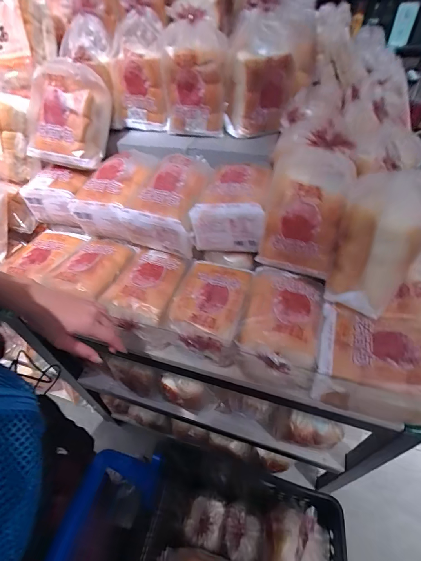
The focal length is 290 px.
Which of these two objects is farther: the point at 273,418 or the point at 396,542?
the point at 396,542

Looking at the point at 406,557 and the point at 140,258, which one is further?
the point at 406,557

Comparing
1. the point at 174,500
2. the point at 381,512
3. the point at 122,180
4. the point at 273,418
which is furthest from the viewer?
the point at 381,512

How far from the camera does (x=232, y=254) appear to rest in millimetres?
613

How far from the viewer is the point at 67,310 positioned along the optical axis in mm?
425

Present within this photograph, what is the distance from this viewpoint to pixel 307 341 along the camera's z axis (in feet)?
1.469

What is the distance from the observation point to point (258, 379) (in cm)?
52.4

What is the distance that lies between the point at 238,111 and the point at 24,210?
0.577m

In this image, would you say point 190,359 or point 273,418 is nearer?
point 190,359

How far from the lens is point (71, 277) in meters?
0.565

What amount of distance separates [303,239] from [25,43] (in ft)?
2.456

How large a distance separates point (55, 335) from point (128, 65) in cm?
61.9

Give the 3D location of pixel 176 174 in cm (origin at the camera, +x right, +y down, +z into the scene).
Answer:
(-7.0, -21.6, 58.3)

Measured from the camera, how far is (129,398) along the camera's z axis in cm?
87.9

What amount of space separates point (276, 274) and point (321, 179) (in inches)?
7.41

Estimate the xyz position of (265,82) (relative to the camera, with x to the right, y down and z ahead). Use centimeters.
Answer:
(12.2, -43.8, 63.3)

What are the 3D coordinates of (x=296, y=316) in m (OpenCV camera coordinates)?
(0.147, 0.062, 0.485)

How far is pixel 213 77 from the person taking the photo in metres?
0.599

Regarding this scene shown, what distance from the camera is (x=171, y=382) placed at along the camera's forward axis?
2.396 ft

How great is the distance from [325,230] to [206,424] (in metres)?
0.627

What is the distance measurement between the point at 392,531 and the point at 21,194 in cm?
157.0

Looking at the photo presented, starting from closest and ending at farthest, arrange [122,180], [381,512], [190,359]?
1. [190,359]
2. [122,180]
3. [381,512]

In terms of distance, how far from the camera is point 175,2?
573 mm
